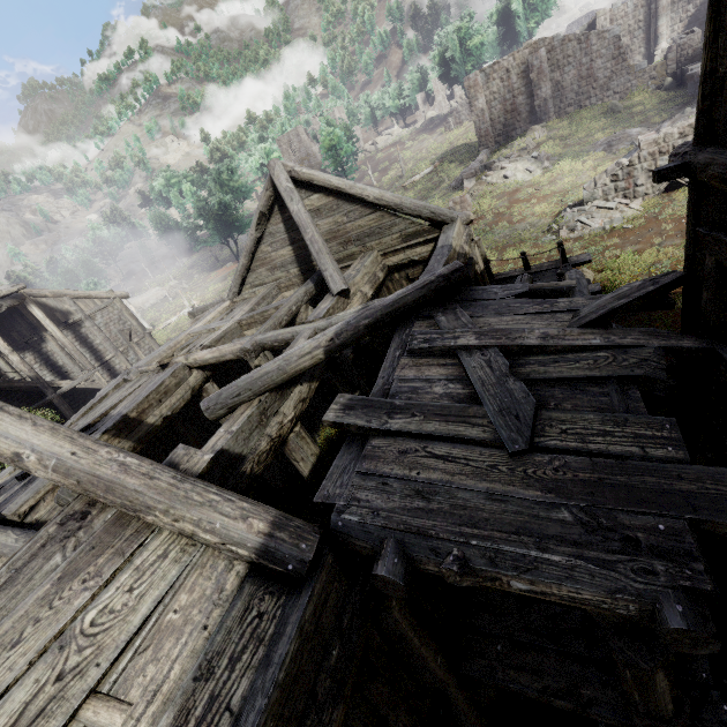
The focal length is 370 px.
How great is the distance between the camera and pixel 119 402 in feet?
29.7

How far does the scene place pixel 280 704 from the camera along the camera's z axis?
2411mm

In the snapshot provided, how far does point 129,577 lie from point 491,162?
3081 cm

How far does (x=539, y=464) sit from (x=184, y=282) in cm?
7033

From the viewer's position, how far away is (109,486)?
311 cm

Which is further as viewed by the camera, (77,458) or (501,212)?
(501,212)

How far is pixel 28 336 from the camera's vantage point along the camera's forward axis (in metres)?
21.1

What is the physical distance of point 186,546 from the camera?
310 cm

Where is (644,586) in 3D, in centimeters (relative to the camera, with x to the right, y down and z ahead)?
(182, 145, 239)

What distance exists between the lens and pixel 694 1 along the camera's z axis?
30.9 meters

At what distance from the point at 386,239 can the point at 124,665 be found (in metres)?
10.2

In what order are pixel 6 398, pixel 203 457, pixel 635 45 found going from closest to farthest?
pixel 203 457 < pixel 6 398 < pixel 635 45

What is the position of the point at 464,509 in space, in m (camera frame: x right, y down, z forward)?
(0.84, 1.21, 3.07)

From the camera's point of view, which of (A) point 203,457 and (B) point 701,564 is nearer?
(B) point 701,564

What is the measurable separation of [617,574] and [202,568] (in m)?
3.07

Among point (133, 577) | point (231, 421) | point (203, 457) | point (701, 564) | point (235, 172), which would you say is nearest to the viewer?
point (701, 564)

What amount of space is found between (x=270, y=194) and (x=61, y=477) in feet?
32.0

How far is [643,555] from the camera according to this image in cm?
251

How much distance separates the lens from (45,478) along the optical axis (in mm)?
3219

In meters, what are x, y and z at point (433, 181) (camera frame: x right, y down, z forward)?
(7.05, -18.26, 37.03)

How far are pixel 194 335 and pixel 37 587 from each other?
32.8 ft

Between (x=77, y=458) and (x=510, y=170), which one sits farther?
(x=510, y=170)

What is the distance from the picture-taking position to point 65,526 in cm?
320
